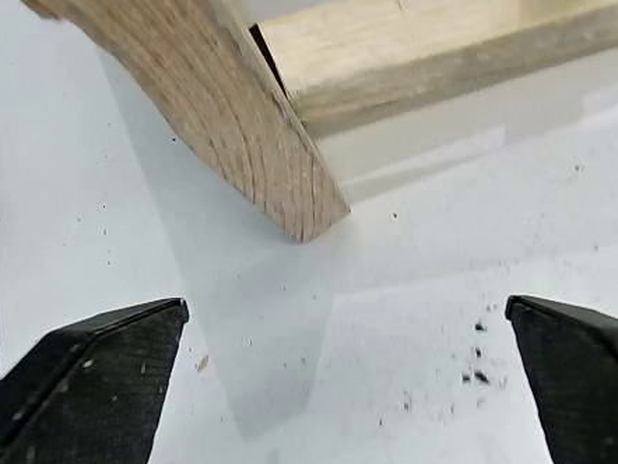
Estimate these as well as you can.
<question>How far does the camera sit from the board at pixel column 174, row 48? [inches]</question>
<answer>Approx. 4 inches.</answer>
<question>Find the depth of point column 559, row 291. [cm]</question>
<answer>Approx. 14 centimeters.</answer>
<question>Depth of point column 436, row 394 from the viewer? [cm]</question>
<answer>Approx. 14 centimeters.</answer>
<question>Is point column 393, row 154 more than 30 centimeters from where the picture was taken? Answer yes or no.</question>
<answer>No.</answer>
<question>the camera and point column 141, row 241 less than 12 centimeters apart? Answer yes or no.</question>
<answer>No.</answer>
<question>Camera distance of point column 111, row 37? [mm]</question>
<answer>Approx. 89 millimeters.</answer>
